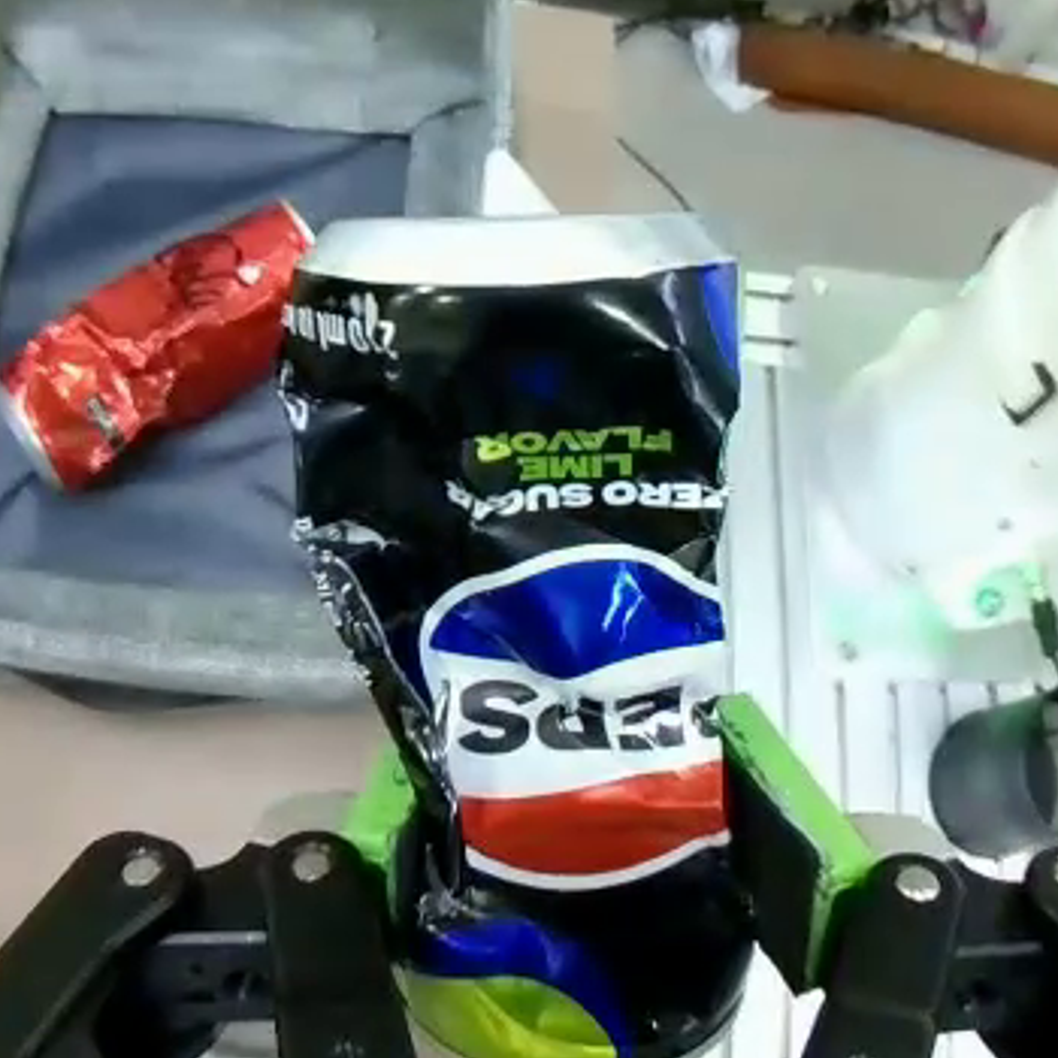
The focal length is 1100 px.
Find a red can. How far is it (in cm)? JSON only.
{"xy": [164, 346], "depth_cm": 36.7}
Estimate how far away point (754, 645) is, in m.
0.54
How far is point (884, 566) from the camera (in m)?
0.55
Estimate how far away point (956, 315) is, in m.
0.47
